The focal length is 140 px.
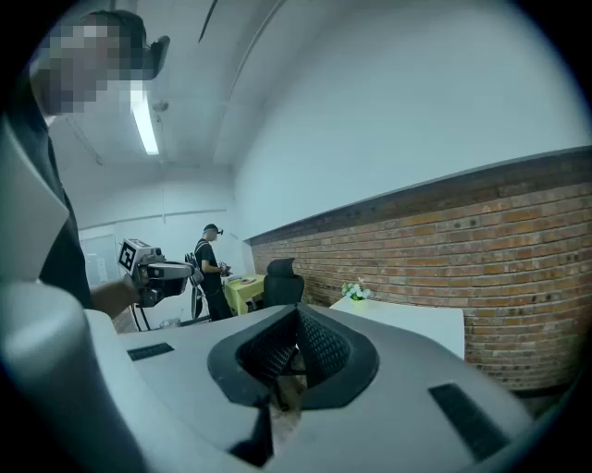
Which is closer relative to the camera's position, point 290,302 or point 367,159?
point 367,159

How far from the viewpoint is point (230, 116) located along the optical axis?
1.492m

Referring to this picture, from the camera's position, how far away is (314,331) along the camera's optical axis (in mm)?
77

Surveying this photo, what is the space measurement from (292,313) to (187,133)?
2.782 meters

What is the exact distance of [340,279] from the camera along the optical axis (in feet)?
3.624

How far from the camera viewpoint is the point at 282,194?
1355 millimetres

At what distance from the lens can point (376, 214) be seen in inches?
31.92

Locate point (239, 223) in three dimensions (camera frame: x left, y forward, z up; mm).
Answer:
(1170, 2702, 268)

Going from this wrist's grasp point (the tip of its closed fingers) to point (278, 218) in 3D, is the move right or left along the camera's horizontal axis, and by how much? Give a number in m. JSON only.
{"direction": "left", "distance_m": 0.184}

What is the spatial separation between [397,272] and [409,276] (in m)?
0.079

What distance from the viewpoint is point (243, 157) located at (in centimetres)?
214.4

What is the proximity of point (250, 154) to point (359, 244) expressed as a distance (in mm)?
2006

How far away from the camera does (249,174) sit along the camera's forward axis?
2001 millimetres

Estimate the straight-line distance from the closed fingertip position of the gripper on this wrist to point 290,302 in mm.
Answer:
1103

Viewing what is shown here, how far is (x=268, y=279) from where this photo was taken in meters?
1.368

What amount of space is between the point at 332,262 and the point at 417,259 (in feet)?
2.130

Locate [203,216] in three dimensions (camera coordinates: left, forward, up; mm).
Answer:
(1816, 2396, 382)

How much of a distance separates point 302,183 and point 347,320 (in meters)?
1.136

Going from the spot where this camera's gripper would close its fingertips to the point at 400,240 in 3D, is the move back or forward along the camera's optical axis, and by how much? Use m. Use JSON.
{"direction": "forward", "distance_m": 0.609}

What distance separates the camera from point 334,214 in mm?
1081

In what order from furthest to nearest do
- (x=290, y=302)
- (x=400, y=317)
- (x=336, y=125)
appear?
(x=290, y=302) → (x=336, y=125) → (x=400, y=317)

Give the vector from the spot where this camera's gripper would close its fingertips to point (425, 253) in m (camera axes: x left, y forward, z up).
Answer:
(-0.712, 0.494, -0.042)

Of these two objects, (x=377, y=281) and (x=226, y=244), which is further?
(x=226, y=244)

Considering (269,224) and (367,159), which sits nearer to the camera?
(367,159)

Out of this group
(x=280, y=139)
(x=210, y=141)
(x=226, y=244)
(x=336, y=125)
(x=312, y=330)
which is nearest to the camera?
(x=312, y=330)

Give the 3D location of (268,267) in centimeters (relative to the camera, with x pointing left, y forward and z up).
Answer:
(27.9, 135.1, -31.0)

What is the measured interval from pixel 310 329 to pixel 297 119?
144.3 cm
